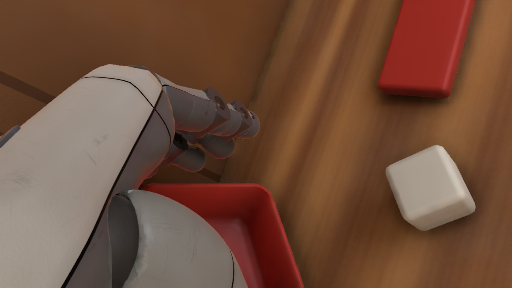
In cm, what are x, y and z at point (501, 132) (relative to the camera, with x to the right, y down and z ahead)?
(12.3, -0.6, 22.6)

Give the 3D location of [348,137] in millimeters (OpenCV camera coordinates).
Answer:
(56, -4, 274)

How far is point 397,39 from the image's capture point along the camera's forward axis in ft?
0.869

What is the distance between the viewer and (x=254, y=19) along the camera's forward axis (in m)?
0.316

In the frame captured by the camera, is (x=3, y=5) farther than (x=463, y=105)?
No

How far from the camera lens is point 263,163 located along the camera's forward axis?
305 mm

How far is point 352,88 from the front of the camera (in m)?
0.285

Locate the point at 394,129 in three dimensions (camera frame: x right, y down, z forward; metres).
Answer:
(0.079, -0.008, 0.259)

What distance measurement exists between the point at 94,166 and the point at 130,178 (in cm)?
1.2

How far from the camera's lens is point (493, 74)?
23.8 centimetres

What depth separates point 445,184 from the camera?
203 millimetres

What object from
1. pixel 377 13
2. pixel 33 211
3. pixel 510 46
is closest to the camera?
pixel 33 211

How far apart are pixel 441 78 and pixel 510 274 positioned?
4.02 inches

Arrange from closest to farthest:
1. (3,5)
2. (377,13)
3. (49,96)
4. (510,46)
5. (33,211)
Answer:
(33,211) → (3,5) → (49,96) → (510,46) → (377,13)

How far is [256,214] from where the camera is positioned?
0.277 m

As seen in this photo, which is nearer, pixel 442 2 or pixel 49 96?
pixel 49 96

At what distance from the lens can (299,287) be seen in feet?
0.768

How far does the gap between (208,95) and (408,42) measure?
140mm

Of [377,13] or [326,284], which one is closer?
[326,284]

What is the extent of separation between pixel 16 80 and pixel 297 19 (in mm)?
200

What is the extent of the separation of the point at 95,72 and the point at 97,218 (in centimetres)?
5.6

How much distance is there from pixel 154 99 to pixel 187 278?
0.175 ft

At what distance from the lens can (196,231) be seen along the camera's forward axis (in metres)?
0.104
